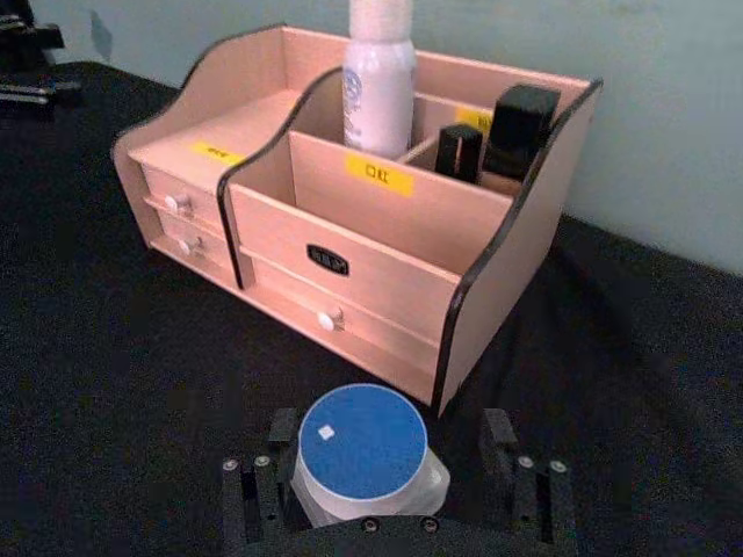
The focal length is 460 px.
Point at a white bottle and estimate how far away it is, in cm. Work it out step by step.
Location: (380, 87)
Opposite edges: (343, 78), (412, 78)
Size in the image = 412 - 343 = 69 px
Physical size ≈ 4.1 cm
Distance = focal length · physical size / size in the image = 460 · 4.1 / 69 = 27.3 cm
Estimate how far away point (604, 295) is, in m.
0.33
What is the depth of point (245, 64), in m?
0.39
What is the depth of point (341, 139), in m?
0.36
